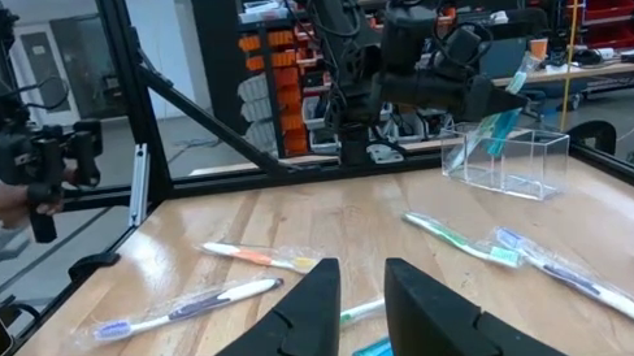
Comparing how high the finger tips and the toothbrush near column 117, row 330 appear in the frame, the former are higher.
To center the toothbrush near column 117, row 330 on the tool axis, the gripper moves 203 mm to the left and 196 mm down.
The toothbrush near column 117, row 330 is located 364 mm from the end effector's fingertips.
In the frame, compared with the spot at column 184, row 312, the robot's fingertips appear higher.
